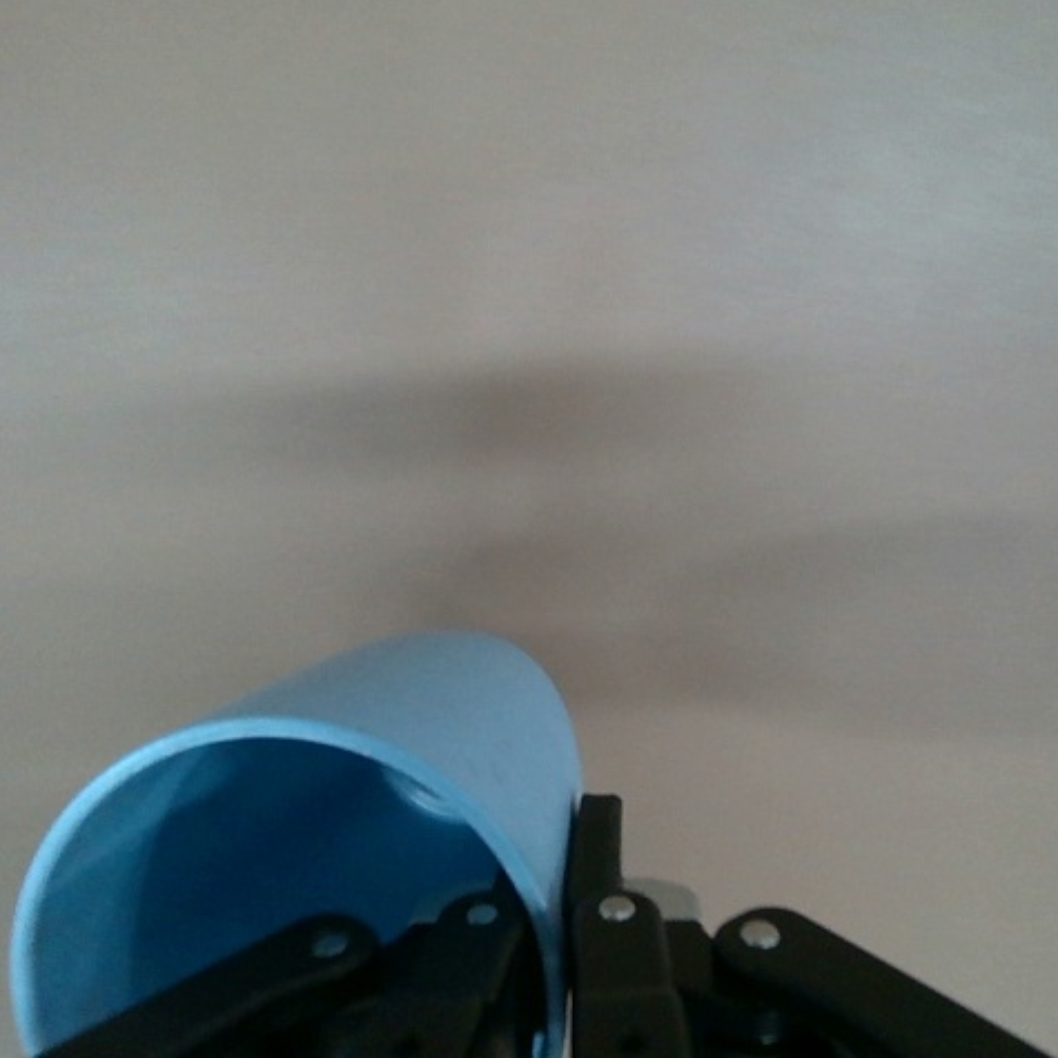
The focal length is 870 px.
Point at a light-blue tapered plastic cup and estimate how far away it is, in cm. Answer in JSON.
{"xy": [366, 789], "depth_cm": 20.5}
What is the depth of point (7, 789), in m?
0.325
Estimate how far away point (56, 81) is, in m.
0.256
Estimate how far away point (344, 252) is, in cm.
25.9
